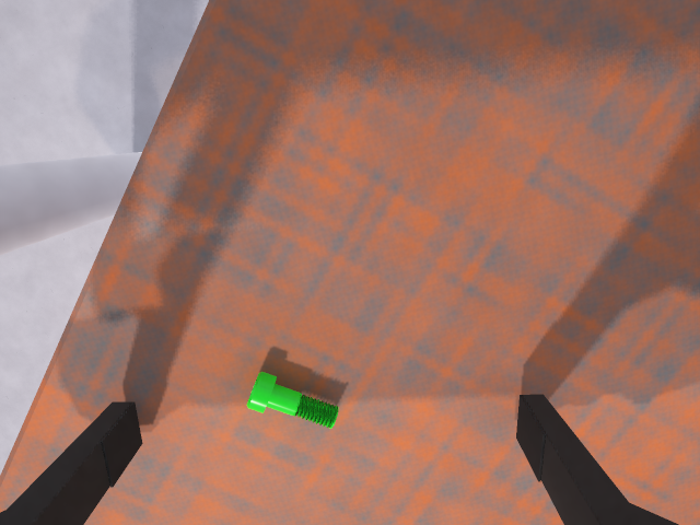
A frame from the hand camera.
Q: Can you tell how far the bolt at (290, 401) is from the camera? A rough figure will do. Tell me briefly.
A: I'd say 11 cm.
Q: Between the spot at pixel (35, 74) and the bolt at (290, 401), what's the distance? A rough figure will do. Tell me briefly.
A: Straight line: 99 cm.
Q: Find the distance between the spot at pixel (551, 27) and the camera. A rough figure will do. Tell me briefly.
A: Approximately 10 cm.
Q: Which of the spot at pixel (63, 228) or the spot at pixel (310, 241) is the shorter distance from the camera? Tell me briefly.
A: I'd say the spot at pixel (310, 241).
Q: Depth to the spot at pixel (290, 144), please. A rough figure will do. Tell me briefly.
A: Roughly 10 cm.
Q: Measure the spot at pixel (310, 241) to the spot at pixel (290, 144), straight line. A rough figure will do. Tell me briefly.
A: About 2 cm, straight-line.
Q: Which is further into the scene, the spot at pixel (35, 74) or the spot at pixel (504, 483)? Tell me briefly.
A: Farther: the spot at pixel (35, 74)
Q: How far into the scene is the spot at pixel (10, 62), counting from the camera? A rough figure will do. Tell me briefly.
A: Close to 84 cm.
